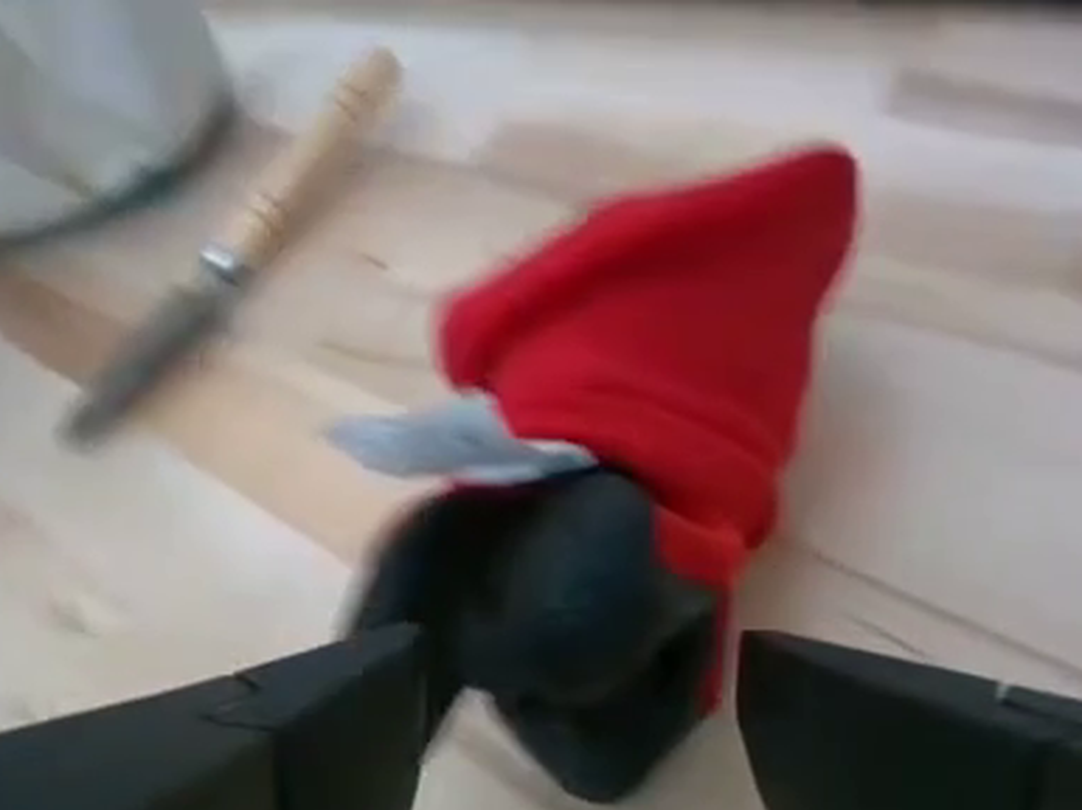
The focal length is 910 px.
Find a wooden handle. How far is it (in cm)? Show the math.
Location: (307, 164)
Edge pixels: (237, 254), (390, 53)
Apparent size = sqrt((390 - 237)^2 + (254 - 53)^2) = 253 px
Actual size: about 9.0 cm
Distance from the camera = focal length * actual size / apparent size = 910 * 9.0 / 253 = 32.4 cm
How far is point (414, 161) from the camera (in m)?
0.314
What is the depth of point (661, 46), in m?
0.297
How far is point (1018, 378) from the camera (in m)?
0.187
